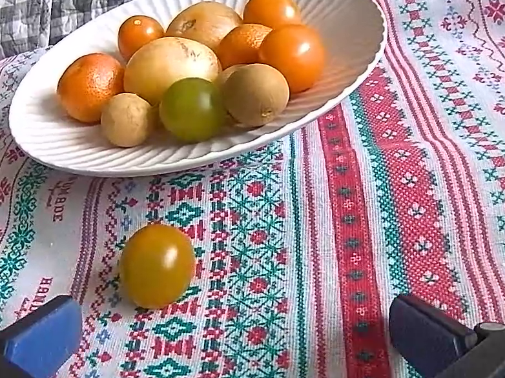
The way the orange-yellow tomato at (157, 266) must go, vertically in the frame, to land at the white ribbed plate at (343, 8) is up.
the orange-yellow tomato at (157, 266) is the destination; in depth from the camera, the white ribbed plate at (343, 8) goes closer
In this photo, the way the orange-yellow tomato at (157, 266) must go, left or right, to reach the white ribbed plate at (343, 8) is right.
